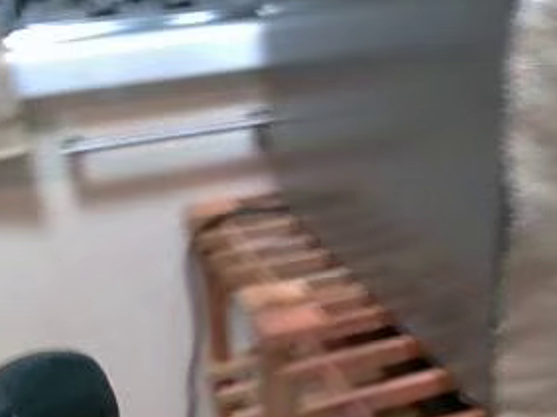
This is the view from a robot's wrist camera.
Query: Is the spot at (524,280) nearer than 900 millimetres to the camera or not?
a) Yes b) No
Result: a)
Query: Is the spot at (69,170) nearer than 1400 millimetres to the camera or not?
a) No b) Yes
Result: b)
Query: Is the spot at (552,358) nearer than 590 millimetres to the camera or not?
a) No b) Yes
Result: b)
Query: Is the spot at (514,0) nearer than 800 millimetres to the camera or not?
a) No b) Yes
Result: b)
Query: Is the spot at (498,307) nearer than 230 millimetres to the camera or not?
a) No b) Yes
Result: a)
